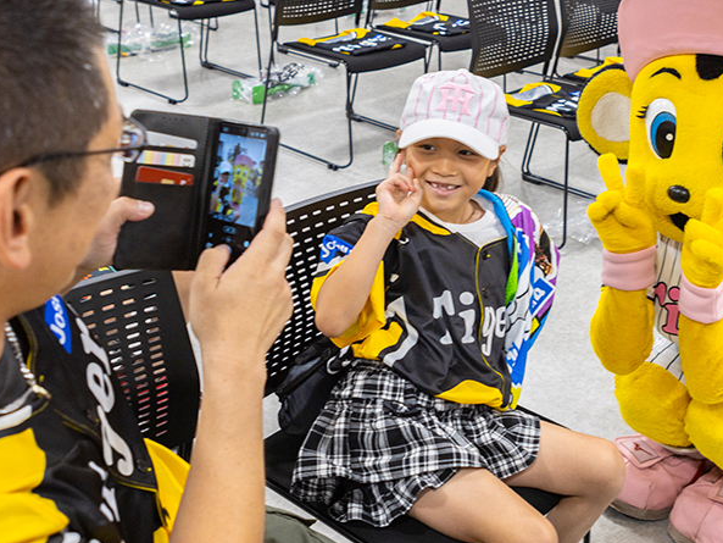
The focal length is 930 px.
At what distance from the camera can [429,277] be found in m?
1.66

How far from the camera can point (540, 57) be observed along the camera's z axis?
4.15 metres

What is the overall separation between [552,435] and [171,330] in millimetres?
696

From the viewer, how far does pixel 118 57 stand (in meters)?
5.81

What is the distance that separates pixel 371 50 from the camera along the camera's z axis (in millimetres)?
4344

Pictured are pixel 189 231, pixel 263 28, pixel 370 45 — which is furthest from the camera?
pixel 263 28

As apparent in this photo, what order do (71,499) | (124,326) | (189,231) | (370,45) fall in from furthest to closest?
(370,45) → (124,326) → (189,231) → (71,499)

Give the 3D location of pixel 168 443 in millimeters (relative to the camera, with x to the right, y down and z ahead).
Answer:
(-326, 294, 1688)

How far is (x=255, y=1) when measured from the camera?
5.23 m

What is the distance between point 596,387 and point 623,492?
22.0 inches

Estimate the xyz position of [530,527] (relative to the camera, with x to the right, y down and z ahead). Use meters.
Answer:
(0.28, 0.42, 1.54)

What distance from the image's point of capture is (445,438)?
5.28ft

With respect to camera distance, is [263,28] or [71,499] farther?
[263,28]

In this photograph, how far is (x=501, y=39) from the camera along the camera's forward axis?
397cm

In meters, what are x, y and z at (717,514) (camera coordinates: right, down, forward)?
(0.81, 0.55, 2.07)

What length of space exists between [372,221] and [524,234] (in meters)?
0.38

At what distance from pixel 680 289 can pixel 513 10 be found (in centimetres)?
252

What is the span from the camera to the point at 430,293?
166 centimetres

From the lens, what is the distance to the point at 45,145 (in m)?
0.76

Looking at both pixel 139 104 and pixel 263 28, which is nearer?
pixel 139 104

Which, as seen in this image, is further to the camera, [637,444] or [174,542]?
[637,444]

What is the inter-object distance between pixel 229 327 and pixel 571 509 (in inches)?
37.8

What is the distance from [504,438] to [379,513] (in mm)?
252
